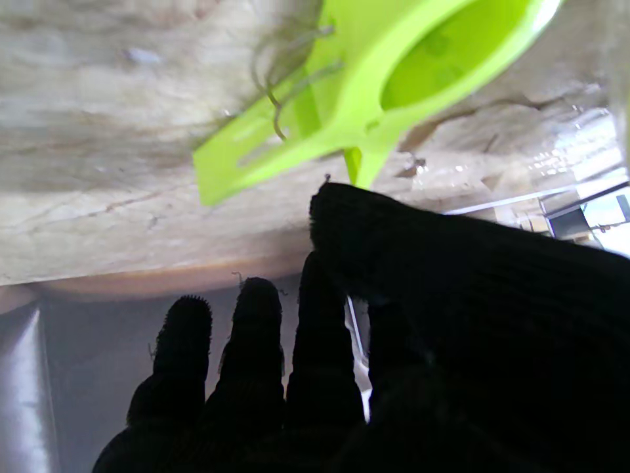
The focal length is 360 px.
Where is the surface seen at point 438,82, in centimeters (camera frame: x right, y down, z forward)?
(4.2, -5.3, 12.5)

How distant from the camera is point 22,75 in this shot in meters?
0.10

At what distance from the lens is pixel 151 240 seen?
0.32 metres

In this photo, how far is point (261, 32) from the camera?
0.11m

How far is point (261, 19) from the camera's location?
0.11m

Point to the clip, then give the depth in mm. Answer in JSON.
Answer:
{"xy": [352, 98], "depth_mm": 115}

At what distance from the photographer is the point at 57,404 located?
1.093 feet

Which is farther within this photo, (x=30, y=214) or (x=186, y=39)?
(x=30, y=214)

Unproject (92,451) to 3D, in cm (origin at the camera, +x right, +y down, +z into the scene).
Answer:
(-21.4, 20.7, 33.2)

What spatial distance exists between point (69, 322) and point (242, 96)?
356mm

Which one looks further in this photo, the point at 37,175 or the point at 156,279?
the point at 156,279

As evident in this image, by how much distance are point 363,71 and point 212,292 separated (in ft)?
1.37

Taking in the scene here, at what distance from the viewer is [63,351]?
13.94 inches

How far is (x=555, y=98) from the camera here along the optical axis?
0.22m

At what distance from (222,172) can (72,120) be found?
60 millimetres

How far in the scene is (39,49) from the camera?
0.10 meters

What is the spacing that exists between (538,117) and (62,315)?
0.46 meters

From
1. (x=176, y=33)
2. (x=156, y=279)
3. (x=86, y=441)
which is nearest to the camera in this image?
(x=176, y=33)
